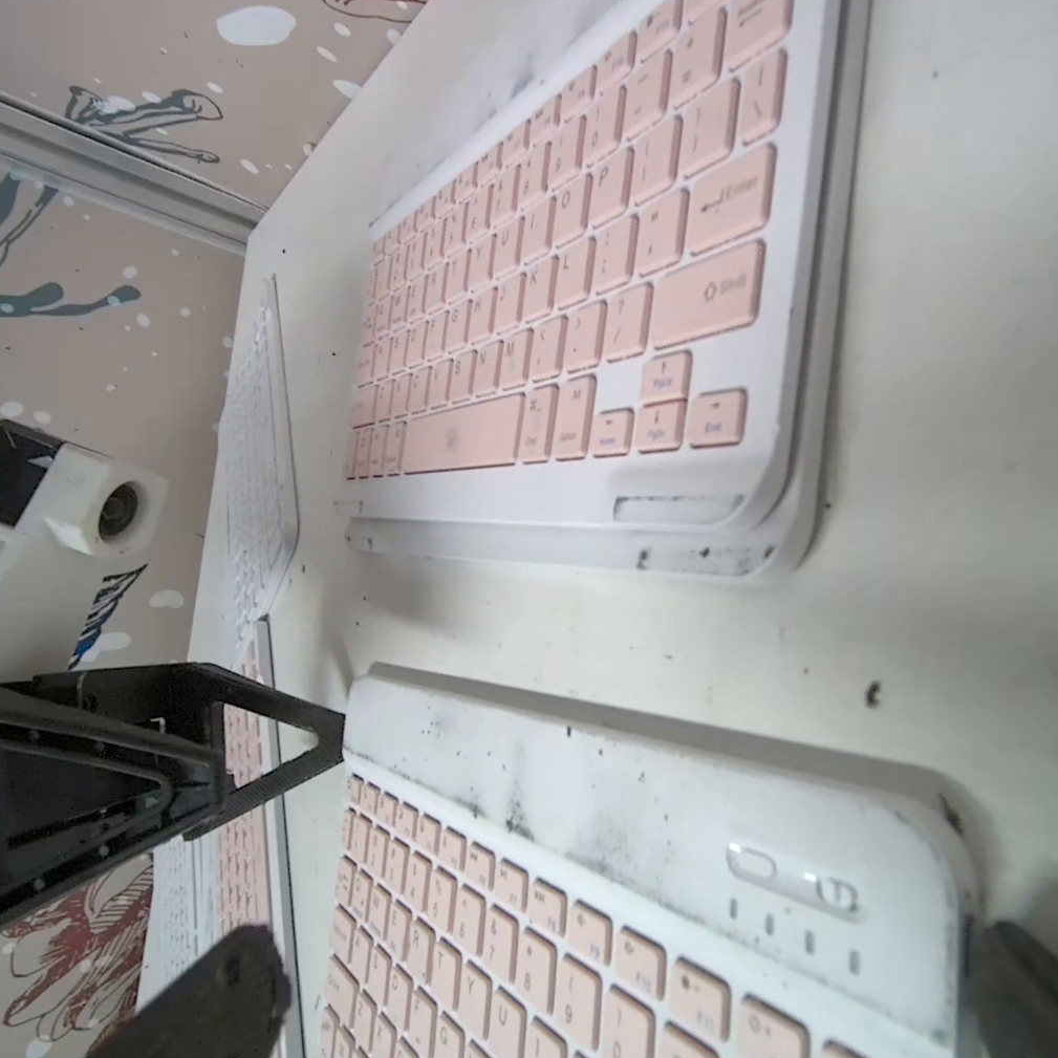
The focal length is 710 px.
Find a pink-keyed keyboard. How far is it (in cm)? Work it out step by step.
Pixel: (583, 353)
Edges: (575, 560), (613, 14)
Span in the image = √((613 - 575)² + (560 - 14)²) = 547 px
Physical span ≈ 13.2 cm
Distance = focal length · physical span / span in the image = 710 · 13.2 / 547 = 17.1 cm
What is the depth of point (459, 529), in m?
0.23
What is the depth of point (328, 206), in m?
0.43
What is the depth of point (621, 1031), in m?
0.15
